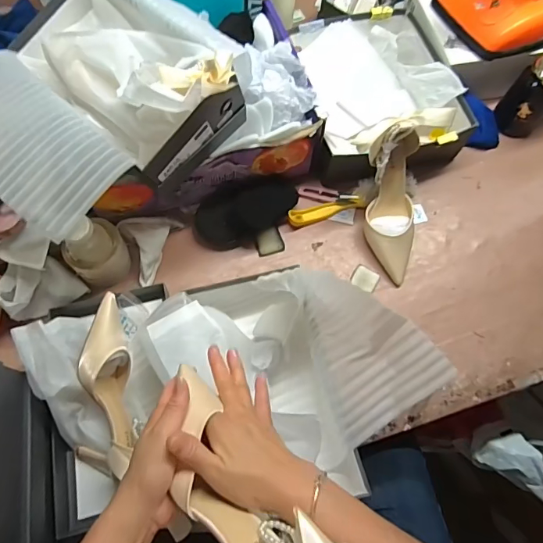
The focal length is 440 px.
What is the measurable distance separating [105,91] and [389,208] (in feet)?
1.535

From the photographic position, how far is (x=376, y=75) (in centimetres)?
80.9

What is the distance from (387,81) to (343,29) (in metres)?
0.142

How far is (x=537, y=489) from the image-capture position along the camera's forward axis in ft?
2.501

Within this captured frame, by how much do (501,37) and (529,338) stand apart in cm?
49.1

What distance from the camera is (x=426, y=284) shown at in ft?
2.432

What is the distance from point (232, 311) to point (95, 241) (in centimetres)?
23.8

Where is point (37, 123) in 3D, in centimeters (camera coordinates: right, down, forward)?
(-30.8, -19.7, 53.5)

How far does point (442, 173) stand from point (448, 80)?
16.2 cm

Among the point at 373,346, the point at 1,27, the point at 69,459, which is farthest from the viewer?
the point at 1,27

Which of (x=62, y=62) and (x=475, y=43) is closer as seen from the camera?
(x=62, y=62)

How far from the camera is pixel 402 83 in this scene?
0.792 metres

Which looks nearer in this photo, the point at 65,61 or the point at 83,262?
the point at 65,61

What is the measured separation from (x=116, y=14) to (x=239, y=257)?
42.3cm

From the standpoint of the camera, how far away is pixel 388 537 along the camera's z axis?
386mm

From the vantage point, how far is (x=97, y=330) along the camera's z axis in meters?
0.601

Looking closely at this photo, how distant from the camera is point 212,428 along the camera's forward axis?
17.16 inches

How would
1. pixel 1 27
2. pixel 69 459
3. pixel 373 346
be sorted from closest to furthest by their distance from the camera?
pixel 373 346
pixel 69 459
pixel 1 27

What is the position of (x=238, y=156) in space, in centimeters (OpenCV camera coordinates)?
(-5.4, -18.2, 66.0)

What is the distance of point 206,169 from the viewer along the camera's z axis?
0.664m

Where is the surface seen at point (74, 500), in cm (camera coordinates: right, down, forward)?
(-26.7, 30.1, 60.2)

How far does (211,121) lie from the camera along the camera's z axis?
0.576 m

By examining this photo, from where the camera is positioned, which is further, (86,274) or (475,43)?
(475,43)
